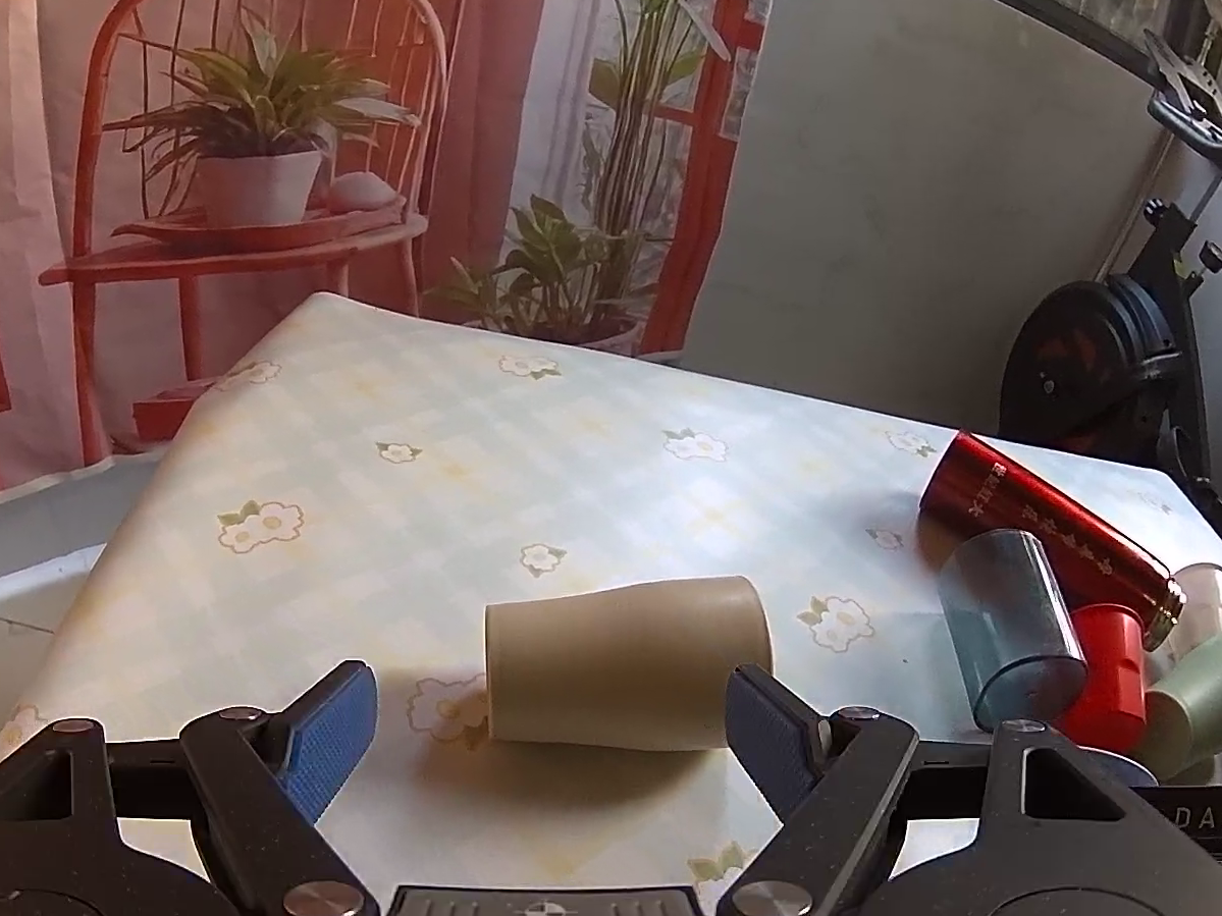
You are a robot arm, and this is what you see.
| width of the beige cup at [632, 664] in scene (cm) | 6.1 |
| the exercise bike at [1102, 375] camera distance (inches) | 43.9 |
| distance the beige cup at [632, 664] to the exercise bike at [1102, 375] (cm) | 132.7 |
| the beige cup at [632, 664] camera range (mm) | 270 |
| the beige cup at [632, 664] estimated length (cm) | 10.4 |
